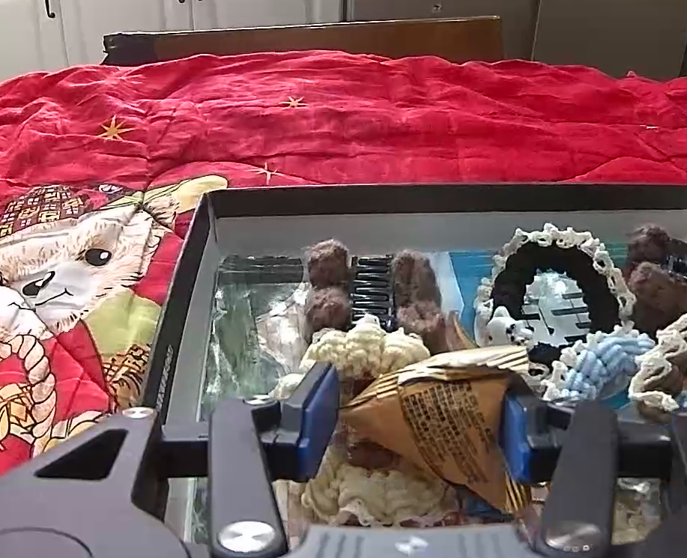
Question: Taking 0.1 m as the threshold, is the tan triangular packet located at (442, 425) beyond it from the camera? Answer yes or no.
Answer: yes

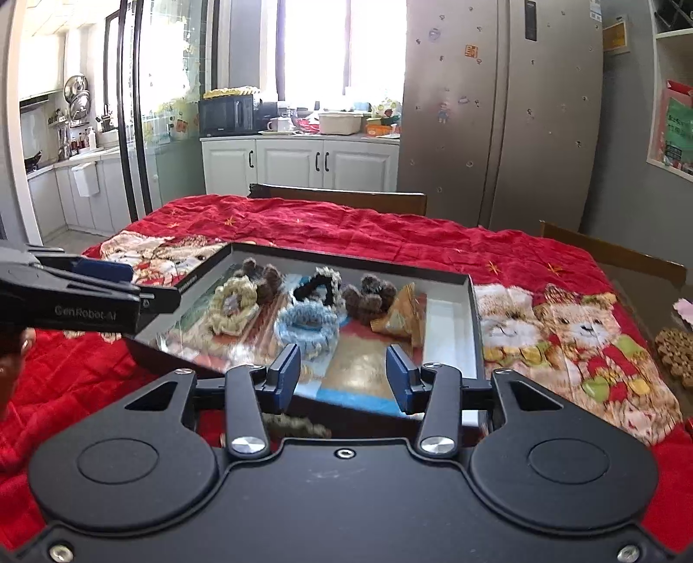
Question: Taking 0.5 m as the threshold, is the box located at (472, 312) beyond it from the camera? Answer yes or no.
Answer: no

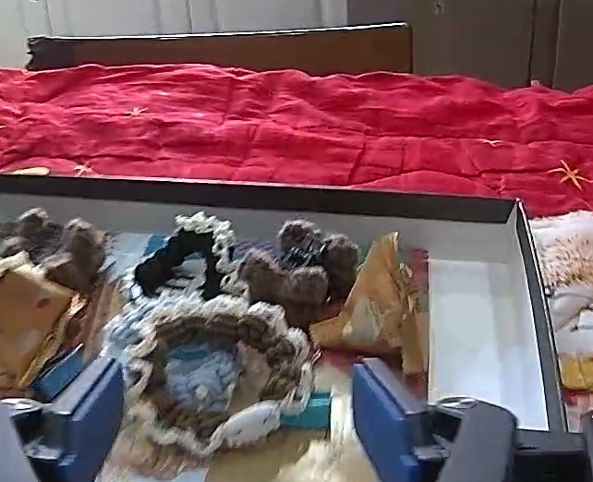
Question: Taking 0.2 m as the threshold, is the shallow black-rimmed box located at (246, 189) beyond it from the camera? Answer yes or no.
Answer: yes

